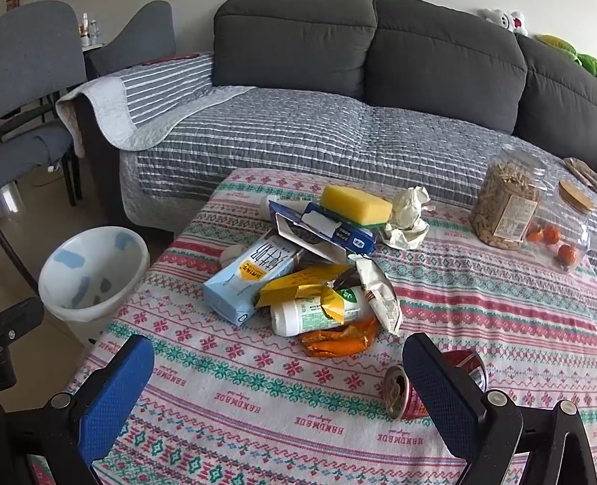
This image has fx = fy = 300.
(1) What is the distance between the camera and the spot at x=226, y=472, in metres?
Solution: 0.173
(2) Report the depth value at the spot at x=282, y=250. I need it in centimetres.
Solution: 33.1
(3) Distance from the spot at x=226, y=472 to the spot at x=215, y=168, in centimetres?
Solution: 54.5
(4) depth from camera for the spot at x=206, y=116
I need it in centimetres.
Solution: 63.6
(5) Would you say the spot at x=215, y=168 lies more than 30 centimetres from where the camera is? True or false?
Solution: true
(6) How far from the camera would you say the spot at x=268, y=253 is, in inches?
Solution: 12.8
